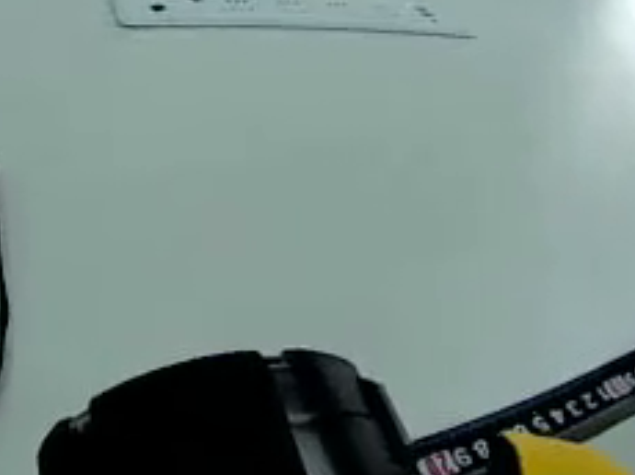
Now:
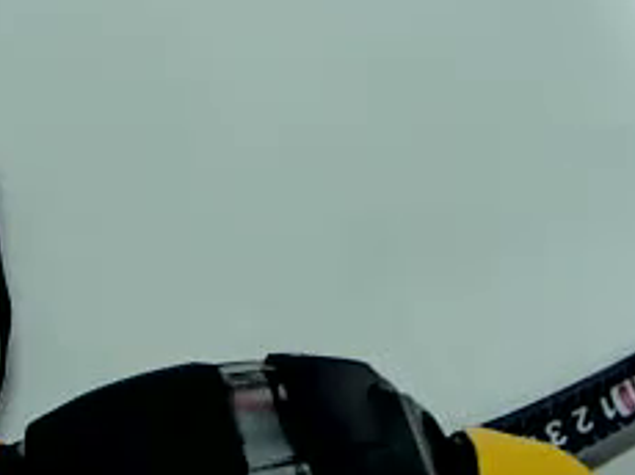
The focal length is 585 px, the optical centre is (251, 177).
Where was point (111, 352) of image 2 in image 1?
[100, 360]
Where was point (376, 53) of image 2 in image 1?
[346, 135]
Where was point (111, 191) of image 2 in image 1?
[104, 219]
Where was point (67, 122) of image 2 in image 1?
[64, 148]
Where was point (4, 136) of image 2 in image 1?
[2, 149]
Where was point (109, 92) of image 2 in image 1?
[104, 128]
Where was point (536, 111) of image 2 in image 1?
[479, 206]
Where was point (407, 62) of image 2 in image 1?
[371, 147]
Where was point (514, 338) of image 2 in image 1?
[448, 389]
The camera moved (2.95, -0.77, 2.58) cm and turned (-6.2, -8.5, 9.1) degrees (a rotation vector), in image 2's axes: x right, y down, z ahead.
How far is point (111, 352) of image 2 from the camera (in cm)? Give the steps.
Match in image 1: (100, 360)
Lens distortion: too large to triangulate
Depth: about 17.3 cm
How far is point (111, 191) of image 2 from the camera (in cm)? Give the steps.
Match in image 1: (104, 219)
Lens distortion: small
Corrected for the turn = (104, 219) rotated by (6.2, 8.5, -9.1) degrees = (197, 171)
Shift in x = 197 - 111 = 86 px
Pixels from centre = 197 - 251 = -54 px
Depth = (focal length * move right - pixels from centre * move ahead) / shift = (585 * 2.95 - (-54) * 2.58) / 86 = (1725.75 - (-139.32)) / 86 = 1865.07 / 86 = 21.7 cm
